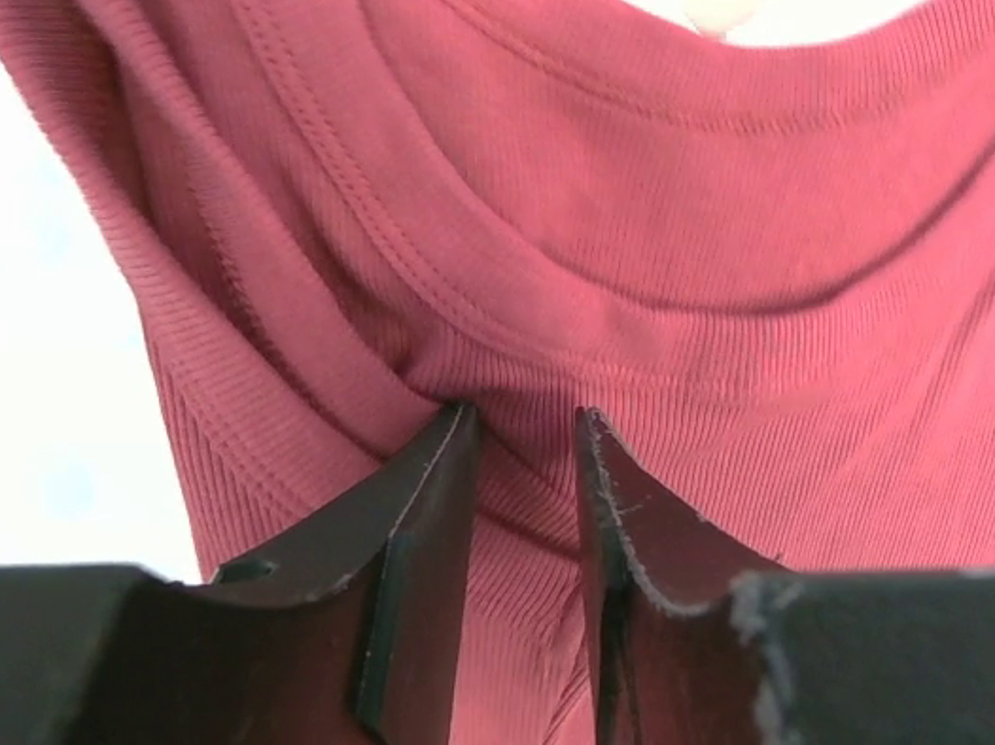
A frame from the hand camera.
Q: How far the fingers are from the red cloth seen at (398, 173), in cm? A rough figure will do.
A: 5 centimeters
